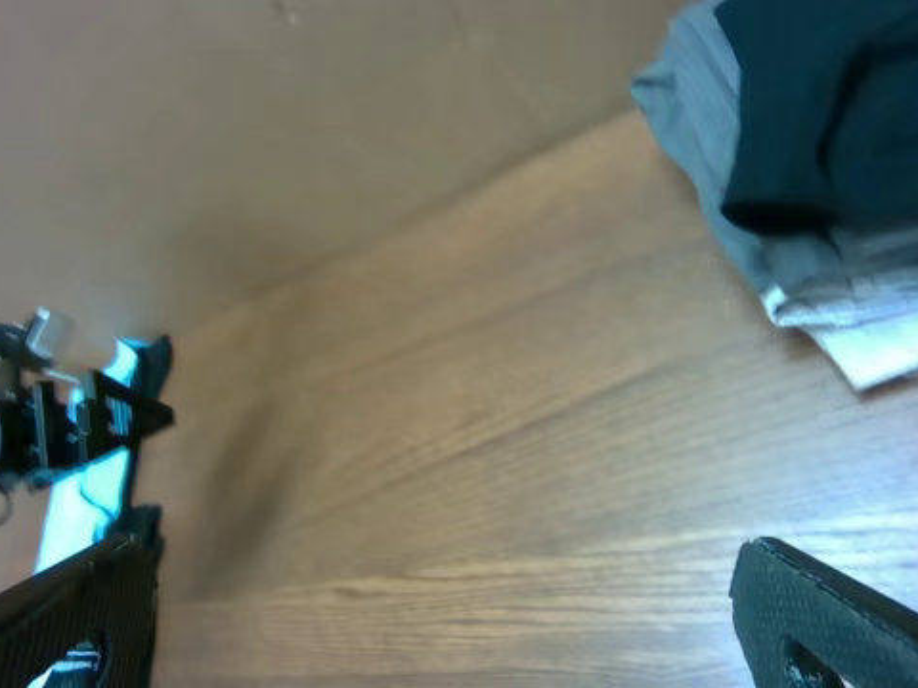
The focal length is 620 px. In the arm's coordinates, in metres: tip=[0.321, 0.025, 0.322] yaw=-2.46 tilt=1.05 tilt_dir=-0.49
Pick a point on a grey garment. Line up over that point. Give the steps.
Grey garment: at (806, 266)
Spot straight below the gripper: (781, 646)
Offset right in the picture ~ 0.065 m
Offset up in the picture ~ 0.177 m
Picture right, in the arm's axes = (cos(yaw), sin(yaw)) = (cos(-2.46), sin(-2.46)) = (-0.777, -0.630)
Picture up, in the arm's axes = (-sin(yaw), cos(yaw)) = (0.630, -0.777)
Move = offset right * picture right + offset up * picture up = 0.065 * (-0.777, -0.630) + 0.177 * (0.630, -0.777) = (0.061, -0.178) m
New position = tip + move = (0.321, 0.025) + (0.061, -0.178) = (0.382, -0.153) m
Distance to move = sqrt(0.061**2 + (-0.178)**2) = 0.188 m
Already lined up (within 0.02 m)? 0.188 >= 0.02, so no
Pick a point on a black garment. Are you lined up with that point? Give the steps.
Black garment: at (888, 121)
Spot straight below the gripper: (781, 646)
Offset right in the picture ~ 0.113 m
Offset up in the picture ~ 0.209 m
Picture right, in the arm's axes = (cos(yaw), sin(yaw)) = (cos(-2.46), sin(-2.46)) = (-0.777, -0.630)
Picture up, in the arm's axes = (-sin(yaw), cos(yaw)) = (0.630, -0.777)
Move = offset right * picture right + offset up * picture up = 0.113 * (-0.777, -0.630) + 0.209 * (0.630, -0.777) = (0.044, -0.234) m
New position = tip + move = (0.321, 0.025) + (0.044, -0.234) = (0.365, -0.209) m
Distance to move = sqrt(0.044**2 + (-0.234)**2) = 0.238 m
Lined up (within 0.02 m)? 0.238 >= 0.02, so no
